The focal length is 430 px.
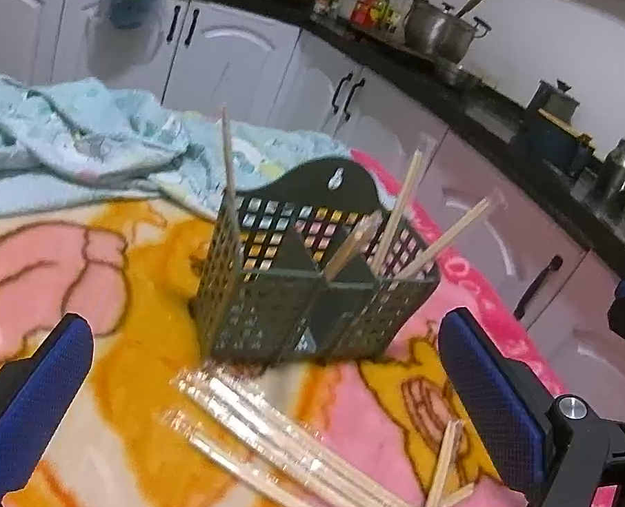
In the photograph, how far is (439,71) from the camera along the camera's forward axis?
97.2cm

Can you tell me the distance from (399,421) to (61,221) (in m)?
0.371

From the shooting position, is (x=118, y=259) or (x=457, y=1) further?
(x=457, y=1)

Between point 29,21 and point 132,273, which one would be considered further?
point 29,21

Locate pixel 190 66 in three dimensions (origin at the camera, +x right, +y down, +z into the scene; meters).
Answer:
(-0.408, -0.634, 1.301)

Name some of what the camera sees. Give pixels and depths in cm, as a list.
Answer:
- crumpled light blue cloth (33, 152): 37.7 cm

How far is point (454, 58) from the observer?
1184 mm

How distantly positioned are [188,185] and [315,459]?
334 millimetres

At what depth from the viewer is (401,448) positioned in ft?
1.080

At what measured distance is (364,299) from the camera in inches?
12.96

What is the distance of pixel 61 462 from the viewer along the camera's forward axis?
20.9 centimetres

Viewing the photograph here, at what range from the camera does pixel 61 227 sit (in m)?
0.361

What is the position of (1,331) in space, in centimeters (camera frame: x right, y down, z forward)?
(-22.8, 6.7, 25.3)

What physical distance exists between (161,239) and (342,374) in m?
0.221

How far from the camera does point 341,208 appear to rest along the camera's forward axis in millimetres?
355

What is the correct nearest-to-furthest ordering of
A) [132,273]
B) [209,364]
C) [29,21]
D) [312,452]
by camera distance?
1. [312,452]
2. [209,364]
3. [132,273]
4. [29,21]

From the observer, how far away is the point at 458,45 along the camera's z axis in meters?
1.148

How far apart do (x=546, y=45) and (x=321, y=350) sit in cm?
130.0
